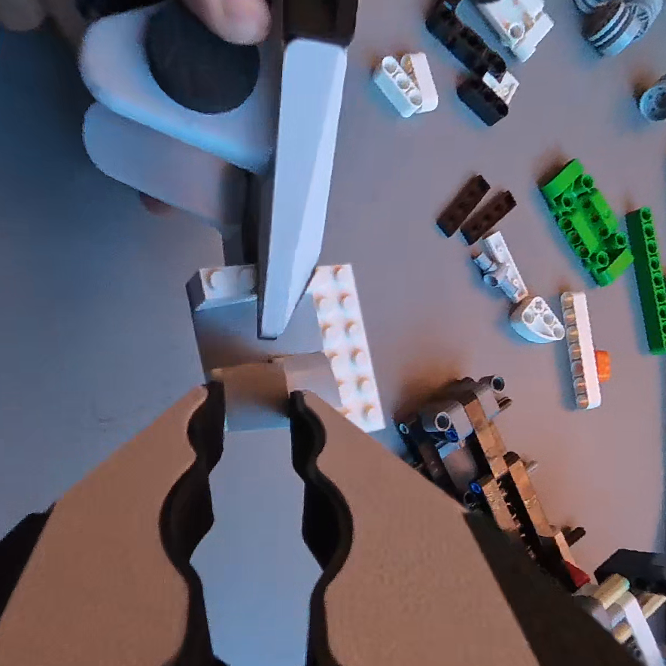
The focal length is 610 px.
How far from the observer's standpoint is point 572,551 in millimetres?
285

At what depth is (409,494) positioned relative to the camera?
9.8 centimetres

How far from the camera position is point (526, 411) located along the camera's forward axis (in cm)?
28.7

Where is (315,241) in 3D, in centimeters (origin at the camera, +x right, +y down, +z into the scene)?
(-0.6, -2.0, 15.7)

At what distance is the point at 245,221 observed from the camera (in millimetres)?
179

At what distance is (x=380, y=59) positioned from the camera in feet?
0.933

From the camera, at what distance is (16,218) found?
20.2 centimetres

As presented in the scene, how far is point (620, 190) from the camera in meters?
0.339

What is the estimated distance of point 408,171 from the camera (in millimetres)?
280

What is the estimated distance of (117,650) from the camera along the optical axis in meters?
0.064
